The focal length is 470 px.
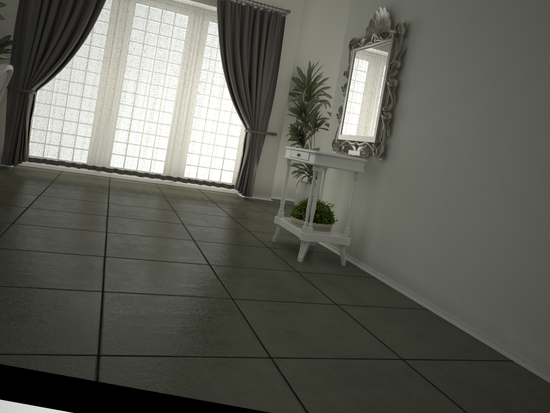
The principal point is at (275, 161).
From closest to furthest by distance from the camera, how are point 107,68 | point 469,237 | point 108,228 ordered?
point 469,237 < point 108,228 < point 107,68

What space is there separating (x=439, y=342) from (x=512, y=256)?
1.80ft

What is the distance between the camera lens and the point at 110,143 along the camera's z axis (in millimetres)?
6046

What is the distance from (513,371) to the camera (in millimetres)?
2052

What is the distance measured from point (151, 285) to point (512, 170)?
1892mm

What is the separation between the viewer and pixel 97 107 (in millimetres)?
6021

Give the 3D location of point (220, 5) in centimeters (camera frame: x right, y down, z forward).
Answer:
(-71, -204, 620)

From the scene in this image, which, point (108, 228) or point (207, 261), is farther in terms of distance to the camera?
point (108, 228)

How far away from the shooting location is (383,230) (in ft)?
11.0

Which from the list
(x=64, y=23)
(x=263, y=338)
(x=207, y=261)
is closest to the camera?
(x=263, y=338)

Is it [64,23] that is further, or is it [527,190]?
[64,23]

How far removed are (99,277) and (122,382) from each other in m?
1.00

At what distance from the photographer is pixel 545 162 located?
7.23 feet

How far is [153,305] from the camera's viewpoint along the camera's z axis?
2.10 m

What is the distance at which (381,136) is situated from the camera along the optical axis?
3475mm

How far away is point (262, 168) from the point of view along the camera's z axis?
681 cm

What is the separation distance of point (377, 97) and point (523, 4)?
1283 mm

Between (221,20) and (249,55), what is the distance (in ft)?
1.90

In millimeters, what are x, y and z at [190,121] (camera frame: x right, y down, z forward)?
(-1135, -537, 6401)

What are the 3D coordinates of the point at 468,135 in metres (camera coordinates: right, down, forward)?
(1.10, -0.15, 2.70)

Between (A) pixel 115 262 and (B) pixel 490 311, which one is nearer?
(B) pixel 490 311

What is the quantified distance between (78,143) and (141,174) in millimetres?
858

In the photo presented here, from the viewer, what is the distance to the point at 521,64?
242 centimetres
